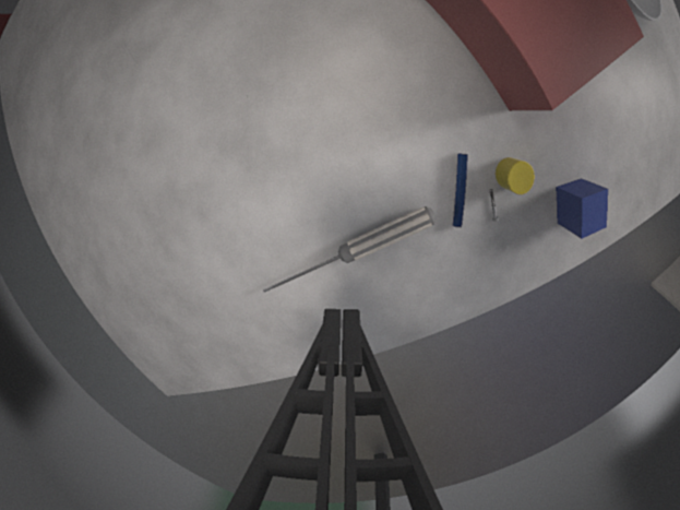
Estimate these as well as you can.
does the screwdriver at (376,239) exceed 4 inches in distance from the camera yes
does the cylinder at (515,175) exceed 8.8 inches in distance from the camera no
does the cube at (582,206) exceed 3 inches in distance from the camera yes
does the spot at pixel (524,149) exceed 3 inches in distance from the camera yes
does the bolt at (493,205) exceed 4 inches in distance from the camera yes
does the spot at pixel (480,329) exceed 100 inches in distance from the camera no
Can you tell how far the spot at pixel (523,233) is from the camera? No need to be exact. 8 inches
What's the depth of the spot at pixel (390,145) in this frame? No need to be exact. 7 inches
